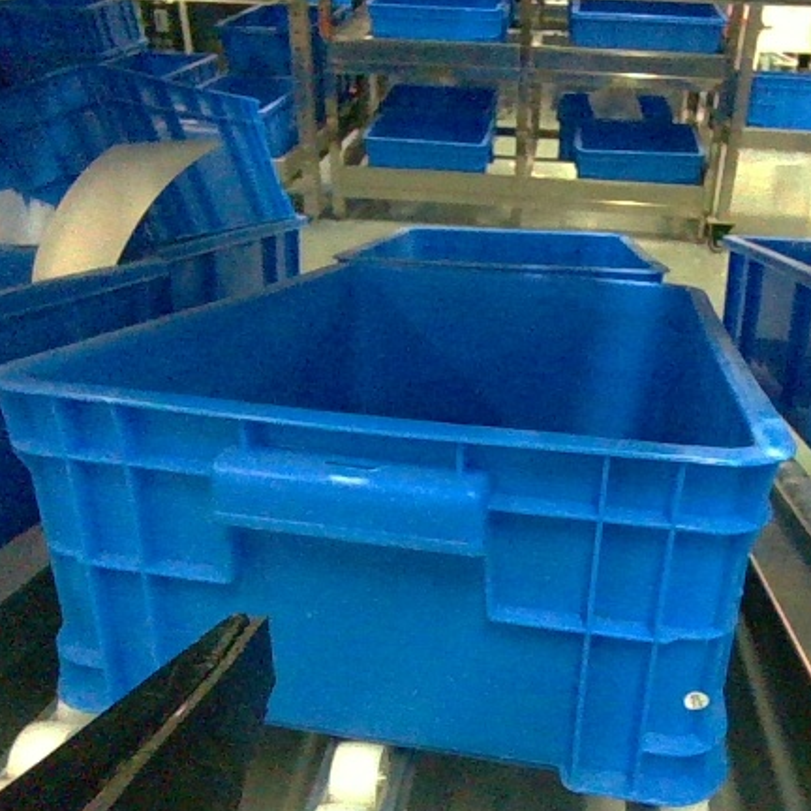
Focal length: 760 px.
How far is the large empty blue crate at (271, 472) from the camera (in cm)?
31.4
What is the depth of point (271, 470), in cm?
28.5
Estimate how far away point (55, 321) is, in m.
0.542
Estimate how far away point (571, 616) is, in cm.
30.6
